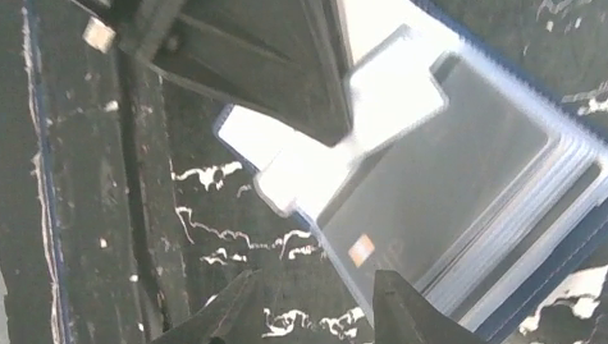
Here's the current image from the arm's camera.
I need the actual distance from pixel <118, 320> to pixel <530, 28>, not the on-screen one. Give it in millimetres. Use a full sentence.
A straight line from pixel <118, 320> to pixel <530, 28> would be 257mm long.
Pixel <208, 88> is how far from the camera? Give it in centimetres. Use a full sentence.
The distance between the lens and pixel <208, 88> is 19.9cm.
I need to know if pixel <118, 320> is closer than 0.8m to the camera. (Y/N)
Y
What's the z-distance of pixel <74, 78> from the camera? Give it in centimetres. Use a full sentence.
The distance between the lens and pixel <74, 78> is 32.8cm.
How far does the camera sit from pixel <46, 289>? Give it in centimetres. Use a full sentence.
In this image, the depth of pixel <46, 289> is roughly 33.7cm.
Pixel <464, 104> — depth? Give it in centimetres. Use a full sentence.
In this image, the depth of pixel <464, 104> is roughly 19.3cm.
